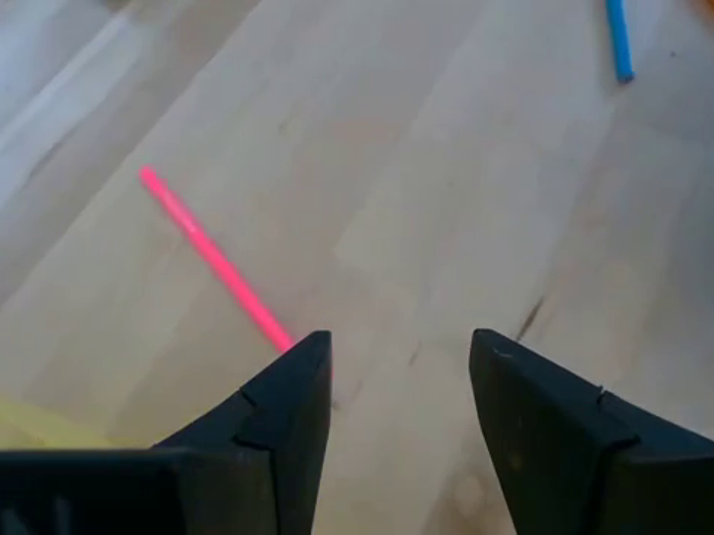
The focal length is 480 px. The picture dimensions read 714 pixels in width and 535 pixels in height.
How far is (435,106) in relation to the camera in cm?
27.2

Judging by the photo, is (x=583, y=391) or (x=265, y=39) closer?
(x=583, y=391)

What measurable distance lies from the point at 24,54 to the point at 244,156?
0.626ft

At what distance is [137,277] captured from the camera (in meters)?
0.246

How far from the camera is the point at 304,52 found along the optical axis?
299 mm

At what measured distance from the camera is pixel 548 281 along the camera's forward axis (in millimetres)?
224

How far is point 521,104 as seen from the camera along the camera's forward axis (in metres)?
0.266

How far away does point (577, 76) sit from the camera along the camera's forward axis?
27.0 cm

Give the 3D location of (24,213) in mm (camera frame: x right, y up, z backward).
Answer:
(-189, 31, -269)

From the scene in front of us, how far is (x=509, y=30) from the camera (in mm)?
290

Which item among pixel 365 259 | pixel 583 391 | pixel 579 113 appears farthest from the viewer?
pixel 579 113

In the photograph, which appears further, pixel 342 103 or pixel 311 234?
pixel 342 103

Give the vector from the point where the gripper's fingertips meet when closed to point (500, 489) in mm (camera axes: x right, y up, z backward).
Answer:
(15, -16, 31)

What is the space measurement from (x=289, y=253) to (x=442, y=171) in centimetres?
9.1

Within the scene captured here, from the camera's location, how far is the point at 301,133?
273 mm

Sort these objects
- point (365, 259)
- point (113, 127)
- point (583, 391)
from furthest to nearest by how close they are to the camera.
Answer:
point (113, 127), point (365, 259), point (583, 391)

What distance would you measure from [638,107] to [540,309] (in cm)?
13.0

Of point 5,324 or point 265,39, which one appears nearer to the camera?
point 5,324

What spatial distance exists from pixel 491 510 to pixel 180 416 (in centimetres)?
13.8

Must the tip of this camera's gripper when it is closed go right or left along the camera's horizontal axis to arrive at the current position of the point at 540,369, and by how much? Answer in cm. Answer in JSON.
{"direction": "right", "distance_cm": 2.3}

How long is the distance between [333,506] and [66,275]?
0.592ft

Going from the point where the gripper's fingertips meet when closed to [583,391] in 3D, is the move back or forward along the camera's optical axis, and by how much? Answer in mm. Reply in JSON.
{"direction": "back", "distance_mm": 38}

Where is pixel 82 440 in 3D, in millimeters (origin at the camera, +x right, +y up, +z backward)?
(-119, -75, -205)

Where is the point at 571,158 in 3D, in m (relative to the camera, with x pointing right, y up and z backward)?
(0.111, 0.056, -0.249)

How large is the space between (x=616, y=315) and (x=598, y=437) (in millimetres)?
176

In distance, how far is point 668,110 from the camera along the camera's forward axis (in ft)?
0.837

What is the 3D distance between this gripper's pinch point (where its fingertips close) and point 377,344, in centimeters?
11.2
